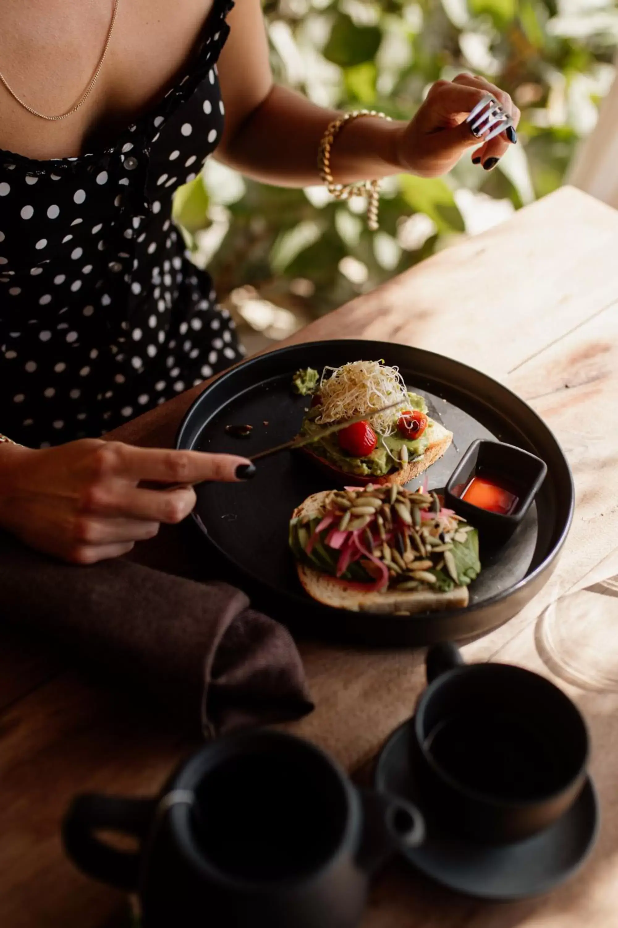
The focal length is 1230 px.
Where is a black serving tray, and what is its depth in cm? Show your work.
Location: (293, 479)
Edge pixels: (176, 445), (568, 526)
Span in pixels = sqrt((568 - 176)^2 + (526 - 445)^2) = 400 px
Physical span: about 27.0 cm
Depth = focal length * physical span / span in pixels = 1230 * 27.0 / 400 = 83.0 cm
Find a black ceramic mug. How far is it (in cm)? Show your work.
Location: (496, 748)
Edge pixels: (431, 650), (546, 826)
Span in pixels = sqrt((546 - 431)^2 + (826 - 650)^2) = 210 px
Physical span: about 10.5 cm
Depth = focal length * physical span / span in pixels = 1230 * 10.5 / 210 = 61.5 cm
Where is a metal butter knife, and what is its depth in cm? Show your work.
Location: (305, 440)
Edge pixels: (164, 488), (399, 403)
Span in pixels = sqrt((399 - 164)^2 + (488 - 403)^2) = 250 px
Physical span: about 15.9 cm
Depth = focal length * physical span / span in pixels = 1230 * 15.9 / 250 = 78.2 cm
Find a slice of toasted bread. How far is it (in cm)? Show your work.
Location: (373, 598)
Edge pixels: (292, 516), (466, 605)
Span in pixels = sqrt((466 - 292)^2 + (605 - 516)^2) = 195 px
Physical span: about 12.0 cm
Depth = focal length * physical span / span in pixels = 1230 * 12.0 / 195 = 75.7 cm
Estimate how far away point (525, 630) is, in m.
0.745
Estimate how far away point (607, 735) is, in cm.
69.4
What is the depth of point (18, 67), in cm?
83.8
